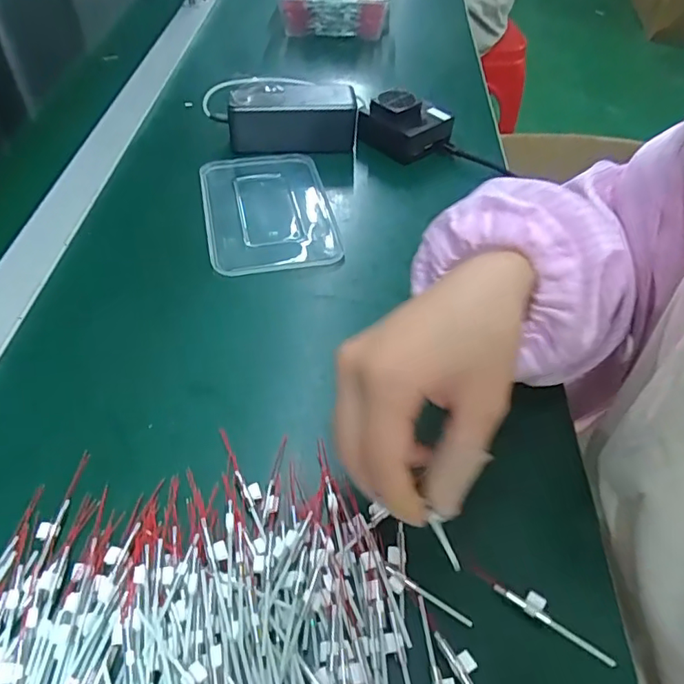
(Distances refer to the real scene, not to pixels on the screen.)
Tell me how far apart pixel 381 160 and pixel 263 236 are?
6.90 inches

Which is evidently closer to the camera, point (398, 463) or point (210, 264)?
point (398, 463)

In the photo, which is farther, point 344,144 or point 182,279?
point 344,144

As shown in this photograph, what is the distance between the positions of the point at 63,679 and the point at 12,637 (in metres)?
0.038

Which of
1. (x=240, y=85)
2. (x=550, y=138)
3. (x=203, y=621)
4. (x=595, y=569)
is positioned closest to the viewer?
(x=203, y=621)

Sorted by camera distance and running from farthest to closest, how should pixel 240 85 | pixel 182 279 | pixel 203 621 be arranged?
pixel 240 85
pixel 182 279
pixel 203 621

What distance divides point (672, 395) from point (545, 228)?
0.309 feet

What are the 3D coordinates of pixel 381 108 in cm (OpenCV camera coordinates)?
(3.9, -23.8, 55.2)

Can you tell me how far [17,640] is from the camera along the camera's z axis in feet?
0.815

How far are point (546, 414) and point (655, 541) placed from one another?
100 millimetres

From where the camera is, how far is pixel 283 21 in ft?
2.514

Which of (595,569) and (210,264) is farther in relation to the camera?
(210,264)

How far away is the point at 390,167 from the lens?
55.9 cm

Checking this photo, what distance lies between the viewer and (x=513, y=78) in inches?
56.77

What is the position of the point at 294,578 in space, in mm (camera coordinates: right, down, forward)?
(-25, 123, 278)

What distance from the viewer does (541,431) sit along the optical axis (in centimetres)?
35.5

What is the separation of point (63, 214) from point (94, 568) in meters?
0.357

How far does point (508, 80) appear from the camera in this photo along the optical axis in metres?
1.435

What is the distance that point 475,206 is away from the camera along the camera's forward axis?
0.281 m

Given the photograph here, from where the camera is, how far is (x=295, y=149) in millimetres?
563

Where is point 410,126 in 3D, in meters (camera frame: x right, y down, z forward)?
(0.068, -0.217, 0.548)

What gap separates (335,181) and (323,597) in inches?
15.56

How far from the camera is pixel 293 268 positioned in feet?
1.474
